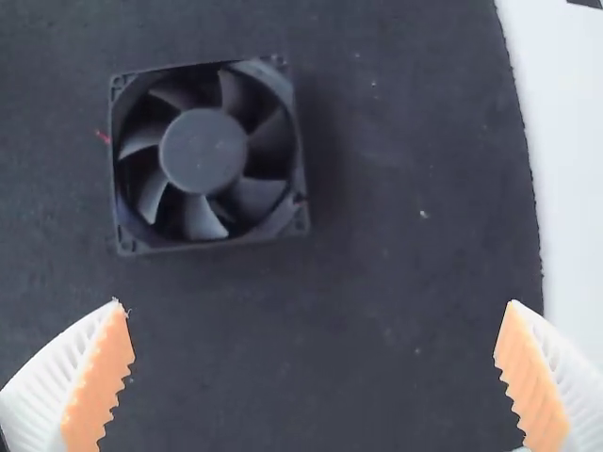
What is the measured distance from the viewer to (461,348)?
284mm

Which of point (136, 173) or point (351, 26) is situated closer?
point (136, 173)

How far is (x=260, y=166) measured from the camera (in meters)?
0.24

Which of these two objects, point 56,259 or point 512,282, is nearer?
point 56,259

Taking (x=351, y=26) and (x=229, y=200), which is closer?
(x=229, y=200)

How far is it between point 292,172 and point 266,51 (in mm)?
80

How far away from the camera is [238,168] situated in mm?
233

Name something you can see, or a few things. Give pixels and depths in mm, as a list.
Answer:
- fan [207,156]: 229 mm

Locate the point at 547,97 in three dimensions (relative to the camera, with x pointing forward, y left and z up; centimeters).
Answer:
(29.6, -15.7, 9.2)

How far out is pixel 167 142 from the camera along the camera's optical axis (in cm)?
22.6

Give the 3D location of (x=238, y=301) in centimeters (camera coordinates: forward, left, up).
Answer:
(26.6, 3.6, -3.3)

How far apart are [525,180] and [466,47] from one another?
0.09 meters

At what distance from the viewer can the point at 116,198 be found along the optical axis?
0.23 m

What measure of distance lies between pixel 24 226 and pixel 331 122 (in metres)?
0.18

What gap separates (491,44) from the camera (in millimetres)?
290

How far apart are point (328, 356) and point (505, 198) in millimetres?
139

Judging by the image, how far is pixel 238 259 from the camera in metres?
0.27

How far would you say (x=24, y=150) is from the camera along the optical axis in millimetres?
250
